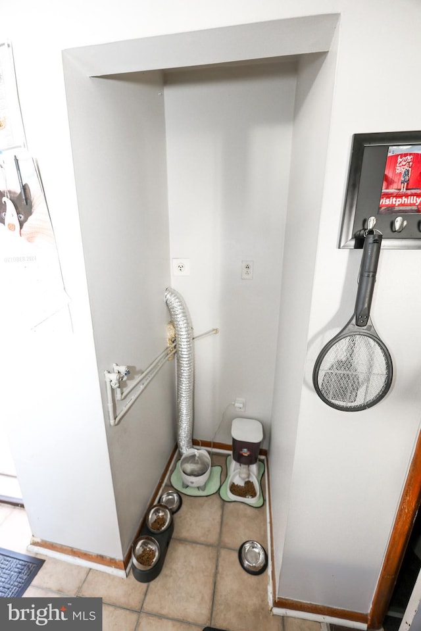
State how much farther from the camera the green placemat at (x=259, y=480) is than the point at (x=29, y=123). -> approximately 91.6 cm
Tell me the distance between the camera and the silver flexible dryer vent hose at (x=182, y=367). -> approximately 189.7 cm
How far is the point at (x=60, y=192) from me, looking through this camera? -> approximately 114.8 cm
